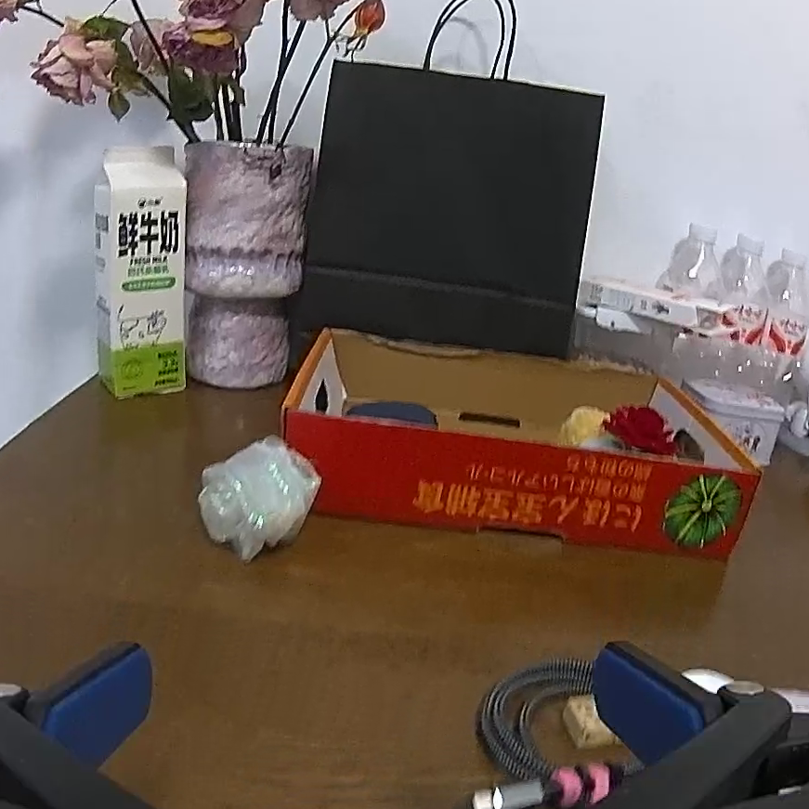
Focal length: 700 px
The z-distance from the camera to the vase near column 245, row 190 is 575 mm.
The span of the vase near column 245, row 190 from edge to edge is 109 mm.
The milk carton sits 547 mm from the camera.
